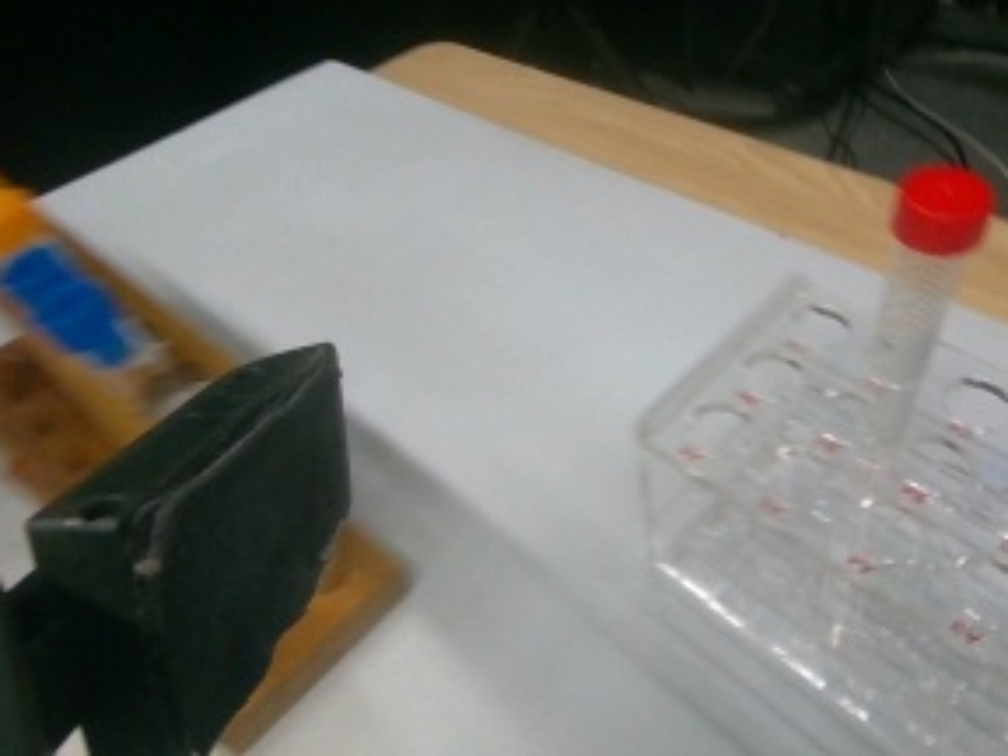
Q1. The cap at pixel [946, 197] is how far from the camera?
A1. Approximately 6.7 in.

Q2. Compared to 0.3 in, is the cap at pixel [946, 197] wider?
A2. Yes.

